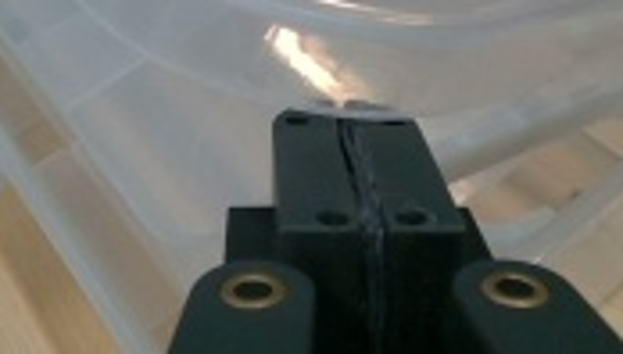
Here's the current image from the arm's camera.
What is the depth value of the surface at [345, 316]? about 3 inches
What is the depth value of the surface at [284, 320]? about 3 inches
What is the depth value of the surface at [345, 269]? about 3 inches
What is the depth value of the surface at [431, 237]? about 3 inches
What is the depth value of the surface at [409, 348]? about 3 inches
What is the depth value of the surface at [438, 287]? about 3 inches
